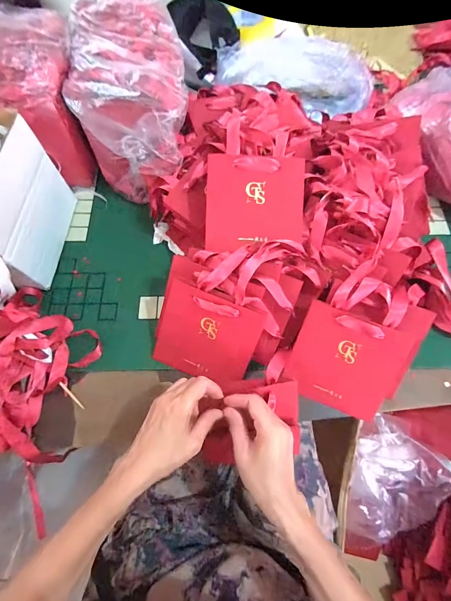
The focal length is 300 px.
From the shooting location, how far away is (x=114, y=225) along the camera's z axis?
1.819 feet

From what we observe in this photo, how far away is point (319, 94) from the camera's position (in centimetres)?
64.7

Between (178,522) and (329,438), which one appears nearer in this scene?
(178,522)

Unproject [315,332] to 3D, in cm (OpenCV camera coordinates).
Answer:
(12.8, 4.6, 42.3)

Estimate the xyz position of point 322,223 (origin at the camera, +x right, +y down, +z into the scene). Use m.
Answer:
(0.140, -0.111, 0.431)

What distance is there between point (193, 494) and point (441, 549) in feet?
1.977

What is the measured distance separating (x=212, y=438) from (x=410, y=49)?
99.6 centimetres

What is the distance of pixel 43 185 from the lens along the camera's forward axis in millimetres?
456

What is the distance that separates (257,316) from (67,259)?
357 millimetres

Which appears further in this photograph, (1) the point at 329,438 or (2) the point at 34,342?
(1) the point at 329,438

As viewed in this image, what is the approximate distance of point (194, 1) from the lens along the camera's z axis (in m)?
0.626

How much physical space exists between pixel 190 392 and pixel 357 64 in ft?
2.284

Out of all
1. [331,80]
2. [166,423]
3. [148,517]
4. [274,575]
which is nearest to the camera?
[166,423]

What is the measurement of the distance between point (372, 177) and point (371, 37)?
569mm

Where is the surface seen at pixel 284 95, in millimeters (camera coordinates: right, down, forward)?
(112, -391, 569)

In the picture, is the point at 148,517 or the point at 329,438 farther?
the point at 329,438

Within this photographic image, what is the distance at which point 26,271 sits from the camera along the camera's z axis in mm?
449

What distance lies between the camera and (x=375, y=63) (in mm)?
693

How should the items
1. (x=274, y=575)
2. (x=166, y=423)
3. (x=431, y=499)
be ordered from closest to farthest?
(x=166, y=423)
(x=274, y=575)
(x=431, y=499)

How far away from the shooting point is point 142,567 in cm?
41.2

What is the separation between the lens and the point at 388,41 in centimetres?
73.3

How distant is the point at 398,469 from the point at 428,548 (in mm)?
271

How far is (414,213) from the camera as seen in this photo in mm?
461
